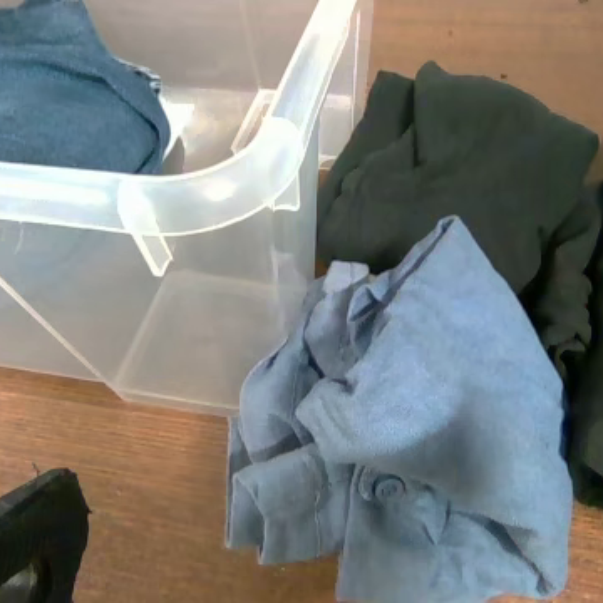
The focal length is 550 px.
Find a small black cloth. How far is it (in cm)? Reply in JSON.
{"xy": [464, 151], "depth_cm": 26.3}
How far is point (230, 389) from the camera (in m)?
0.228
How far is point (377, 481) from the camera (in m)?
0.170
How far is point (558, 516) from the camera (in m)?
0.163
